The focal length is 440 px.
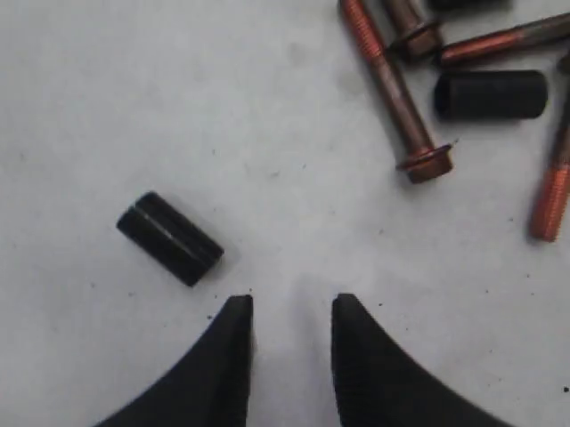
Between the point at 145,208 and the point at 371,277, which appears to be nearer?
the point at 145,208

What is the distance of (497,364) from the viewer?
0.544ft

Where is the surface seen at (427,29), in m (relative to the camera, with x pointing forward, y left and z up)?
(0.136, -0.043, 0.051)

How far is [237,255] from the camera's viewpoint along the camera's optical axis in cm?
15.2

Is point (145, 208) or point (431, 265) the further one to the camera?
point (431, 265)

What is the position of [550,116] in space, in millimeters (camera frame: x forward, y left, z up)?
(155, -93, 27)

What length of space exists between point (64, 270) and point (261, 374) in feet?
0.25

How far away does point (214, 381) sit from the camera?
0.07 metres

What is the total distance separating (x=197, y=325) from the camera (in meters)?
0.15

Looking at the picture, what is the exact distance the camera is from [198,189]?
148 mm

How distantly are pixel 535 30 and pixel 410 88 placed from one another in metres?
0.04

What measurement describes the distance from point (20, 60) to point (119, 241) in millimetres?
65

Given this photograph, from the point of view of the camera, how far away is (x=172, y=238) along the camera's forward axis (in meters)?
0.13

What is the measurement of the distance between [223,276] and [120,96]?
0.07 meters

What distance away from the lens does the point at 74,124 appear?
0.14 meters

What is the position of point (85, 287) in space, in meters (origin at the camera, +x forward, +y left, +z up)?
(0.149, 0.068, -0.031)

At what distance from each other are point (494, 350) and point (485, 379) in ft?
0.04

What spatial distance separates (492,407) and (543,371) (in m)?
0.02

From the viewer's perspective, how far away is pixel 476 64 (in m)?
0.15

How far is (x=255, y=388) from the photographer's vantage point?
0.16 metres
